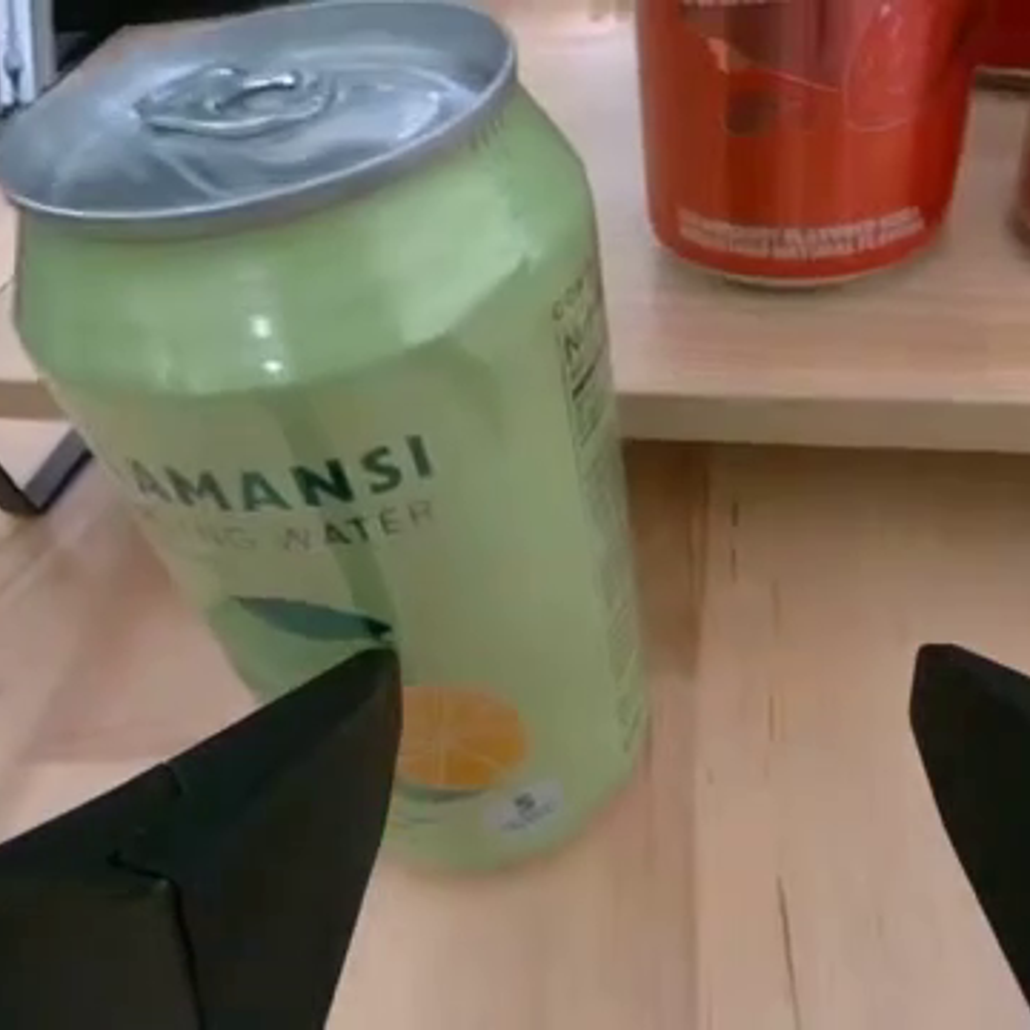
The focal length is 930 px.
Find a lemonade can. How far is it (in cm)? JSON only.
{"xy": [310, 310], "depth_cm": 8.5}
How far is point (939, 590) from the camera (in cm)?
18.9
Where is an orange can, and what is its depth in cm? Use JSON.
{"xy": [805, 90], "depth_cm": 15.6}
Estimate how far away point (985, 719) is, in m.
0.090
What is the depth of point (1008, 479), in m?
0.209
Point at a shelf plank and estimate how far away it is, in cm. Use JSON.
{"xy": [977, 353], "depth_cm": 17.6}
